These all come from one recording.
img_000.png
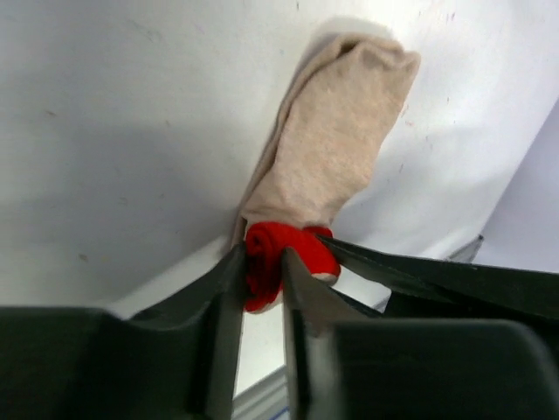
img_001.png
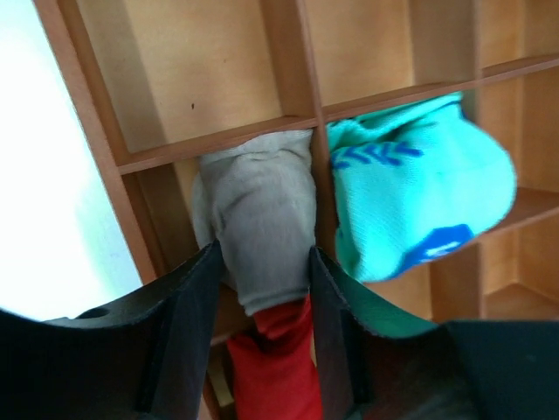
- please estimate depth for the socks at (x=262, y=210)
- Somewhere near 0.140 m.
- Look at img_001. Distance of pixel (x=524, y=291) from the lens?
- I'd say 0.263 m.
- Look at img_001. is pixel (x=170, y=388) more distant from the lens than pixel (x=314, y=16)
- No
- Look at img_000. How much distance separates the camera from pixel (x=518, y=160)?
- Pixel (x=518, y=160) sits about 0.560 m away.
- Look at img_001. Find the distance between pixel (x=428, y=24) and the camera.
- Somewhere near 0.179 m.
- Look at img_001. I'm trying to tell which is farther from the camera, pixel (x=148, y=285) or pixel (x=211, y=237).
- It would be pixel (x=211, y=237).
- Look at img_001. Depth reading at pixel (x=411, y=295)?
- That's 0.242 m.
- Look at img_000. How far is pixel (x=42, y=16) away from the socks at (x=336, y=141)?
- Close to 0.128 m.
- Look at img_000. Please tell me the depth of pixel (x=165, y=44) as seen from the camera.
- It's about 0.103 m away.
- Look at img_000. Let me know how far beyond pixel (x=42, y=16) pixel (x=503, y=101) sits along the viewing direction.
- Roughly 0.273 m farther from the camera.
